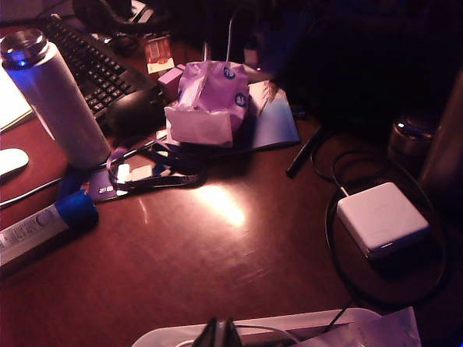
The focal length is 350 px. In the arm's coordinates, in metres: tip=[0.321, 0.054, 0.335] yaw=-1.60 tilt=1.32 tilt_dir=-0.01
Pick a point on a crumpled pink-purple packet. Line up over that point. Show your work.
Crumpled pink-purple packet: at (209, 101)
Where the gripper would land: below the picture
Offset right in the picture: about -0.081 m
Offset up in the picture: about 0.401 m
Picture right, in the arm's axes = (cos(yaw), sin(yaw)) = (cos(-1.60), sin(-1.60)) = (-0.029, -1.000)
Picture up, in the arm's axes = (-sin(yaw), cos(yaw)) = (1.000, -0.029)
Move = offset right * picture right + offset up * picture up = -0.081 * (-0.029, -1.000) + 0.401 * (1.000, -0.029) = (0.403, 0.069) m
Goal = tip + move = (0.321, 0.054) + (0.403, 0.069) = (0.724, 0.123) m
Distance to move = sqrt(0.403^2 + 0.069^2) = 0.409 m
Already lined up (within 0.02 m)? 0.409 >= 0.02, so no
